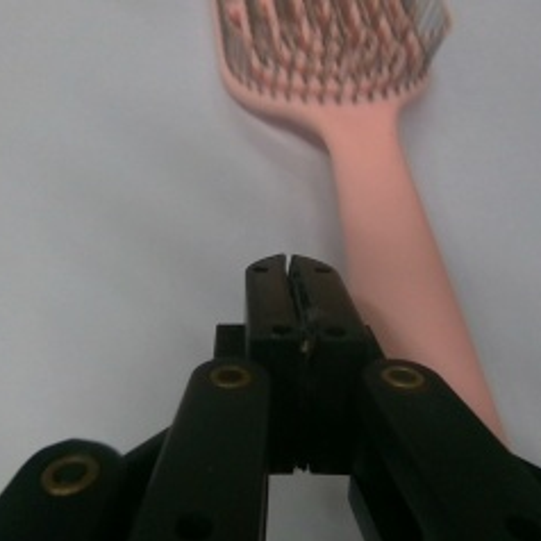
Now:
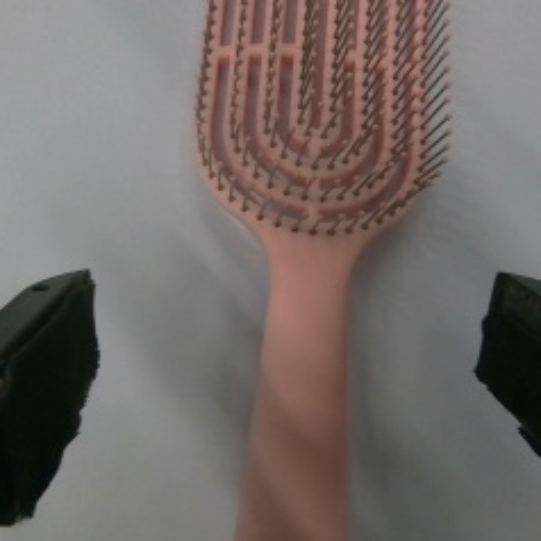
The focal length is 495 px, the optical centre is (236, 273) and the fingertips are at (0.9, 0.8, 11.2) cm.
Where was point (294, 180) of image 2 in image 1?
[324, 71]
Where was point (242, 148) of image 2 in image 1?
[270, 63]
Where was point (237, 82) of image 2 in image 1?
[252, 19]
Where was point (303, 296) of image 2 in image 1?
[364, 148]
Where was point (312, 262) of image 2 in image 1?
[362, 122]
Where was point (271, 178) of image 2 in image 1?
[304, 73]
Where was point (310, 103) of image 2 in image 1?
[316, 21]
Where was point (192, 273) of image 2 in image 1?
[246, 183]
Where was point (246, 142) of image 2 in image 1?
[272, 58]
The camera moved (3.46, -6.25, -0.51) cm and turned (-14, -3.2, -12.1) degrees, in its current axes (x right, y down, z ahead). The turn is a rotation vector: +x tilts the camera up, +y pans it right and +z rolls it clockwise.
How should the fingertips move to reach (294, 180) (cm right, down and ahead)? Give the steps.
Same point in image 1: (324, 71)
Lens distortion: small
Without the rotation = (324, 71) rotated by (14, 3.2, 12.1) degrees = (429, -61)
Parallax in y = -61 - 180 = -241 px
Pixels from centre = -61 - 273 = -334 px
Depth = (focal length * move down - pixels from centre * move ahead) / parallax = (495 * (-6.25) - (-334) * (-0.51)) / (-241) = (-3093.75 - 170.34) / (-241) = -3264.09 / (-241) = 13.5 cm
Right of the camera = (x - centre x) * depth / focal length = (294 - 236) * 13.5 / 495 = 1.6 cm
Down from the camera = (y - centre y) * depth / focal length = (180 - 273) * 13.5 / 495 = -2.5 cm
From the fingertips = (right, down, depth) - fingertips = (1.6, -2.5, 13.5) - (0.9, 0.8, 11.2) = (0.7, -3.3, 2.3) cm
Between the fingers? no
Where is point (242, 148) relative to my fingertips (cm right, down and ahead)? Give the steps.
Same point in image 1: (270, 63)
Lens distortion: small
Without the rotation = (270, 63) rotated by (14, 3.2, 12.1) degrees = (369, -84)
Parallax in y = -84 - 148 = -232 px
Pixels from centre = -84 - 273 = -357 px
Depth = (focal length * move down - pixels from centre * move ahead) / parallax = (495 * (-6.25) - (-357) * (-0.51)) / (-232) = (-3093.75 - 182.07) / (-232) = -3275.82 / (-232) = 14.1 cm
Right of the camera = (x - centre x) * depth / focal length = (242 - 236) * 14.1 / 495 = 0.2 cm
Down from the camera = (y - centre y) * depth / focal length = (148 - 273) * 14.1 / 495 = -3.6 cm
From the fingertips = (right, down, depth) - fingertips = (0.2, -3.6, 14.1) - (0.9, 0.8, 11.2) = (-0.7, -4.4, 2.9) cm
Between the fingers? no
